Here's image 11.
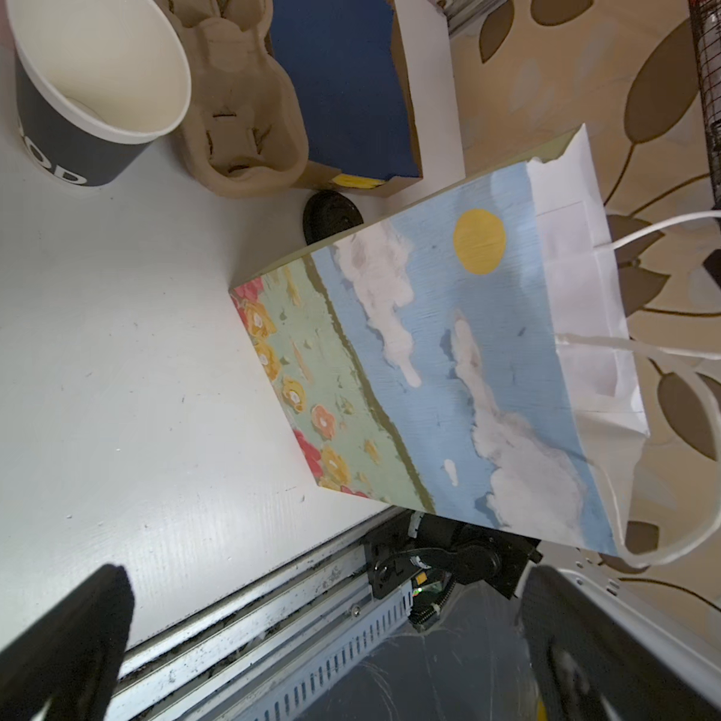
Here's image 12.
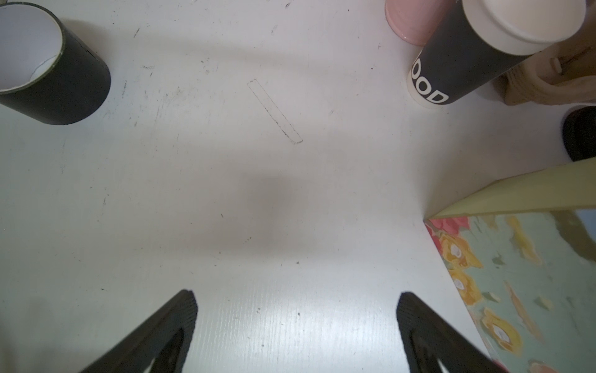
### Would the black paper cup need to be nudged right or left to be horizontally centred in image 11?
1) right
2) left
1) right

